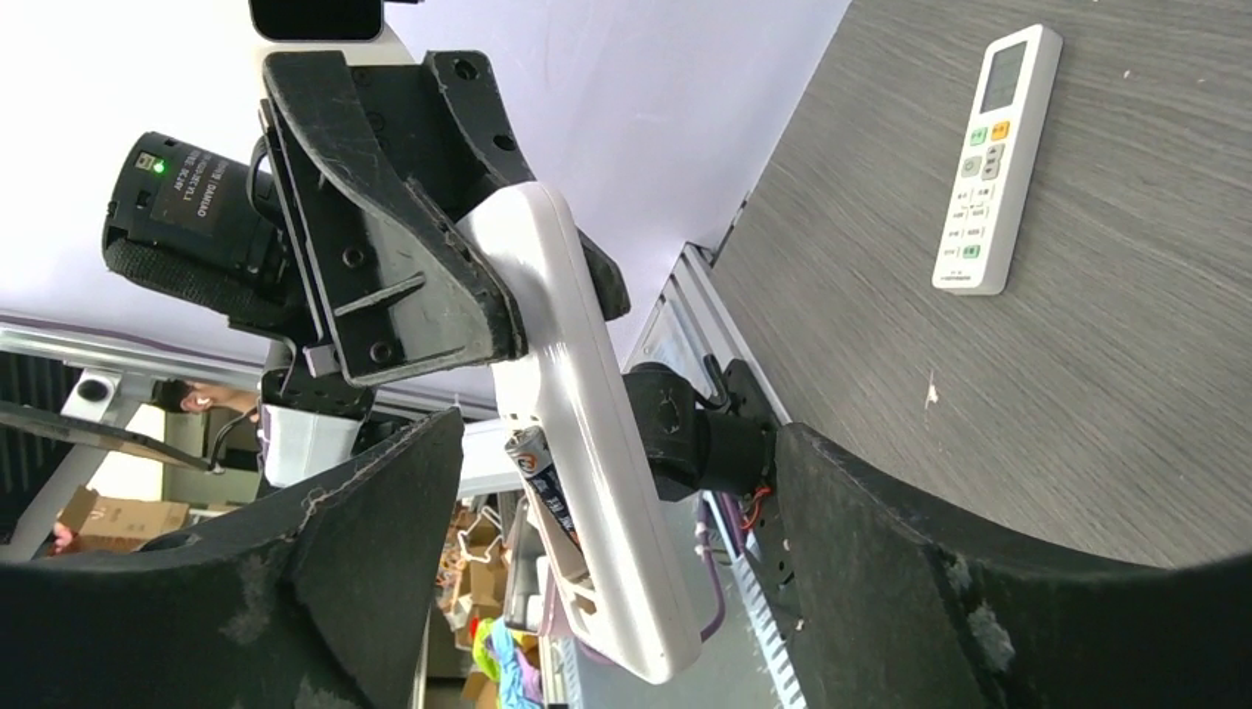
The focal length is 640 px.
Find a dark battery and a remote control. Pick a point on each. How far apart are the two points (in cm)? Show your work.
Dark battery: at (527, 451), depth ≈ 16.2 cm
Remote control: at (1023, 55), depth ≈ 35.0 cm
Difference across the image ≈ 31.0 cm
Depth difference = 35.0 - 16.2 = 18.8 cm
Straight-line distance = √(difference across the image² + depth difference²) = √(31.0² + 18.8²) = 36.3 cm
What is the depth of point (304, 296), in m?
0.286
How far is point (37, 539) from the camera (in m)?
3.229
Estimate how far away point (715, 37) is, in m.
0.614
